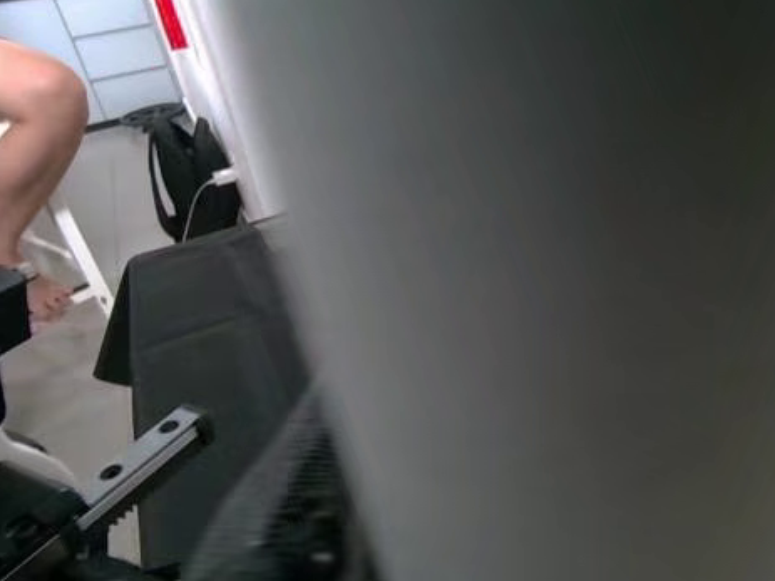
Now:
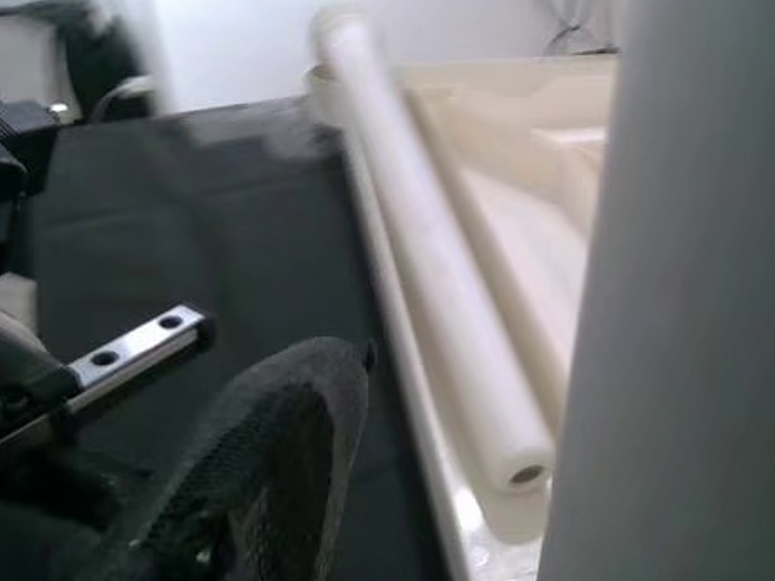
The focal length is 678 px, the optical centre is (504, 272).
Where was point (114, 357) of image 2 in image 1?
[120, 469]
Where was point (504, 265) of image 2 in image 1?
hidden
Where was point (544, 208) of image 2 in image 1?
hidden
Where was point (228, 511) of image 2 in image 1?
on the gripper
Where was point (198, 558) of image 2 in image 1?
on the gripper
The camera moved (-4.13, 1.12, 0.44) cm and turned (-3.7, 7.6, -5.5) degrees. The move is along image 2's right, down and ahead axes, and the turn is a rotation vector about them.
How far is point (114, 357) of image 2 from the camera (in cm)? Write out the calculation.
Same point in image 1: (120, 469)
Lens distortion: small
Without the rotation = (120, 469) rotated by (3.7, -7.6, 5.5) degrees = (-19, 393)
Shift in x = -19 - 114 = -133 px
Pixels from centre = -19 - 504 = -523 px
Depth = (focal length * move right - pixels from centre * move ahead) / shift = (678 * (-4.13) - (-523) * 0.44) / (-133) = (-2800.14 - (-230.12)) / (-133) = -2570.02 / (-133) = 19.3 cm
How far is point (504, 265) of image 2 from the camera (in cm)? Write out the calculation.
Same point in image 1: hidden, so can't triangulate
Depth ~ 31.7 cm
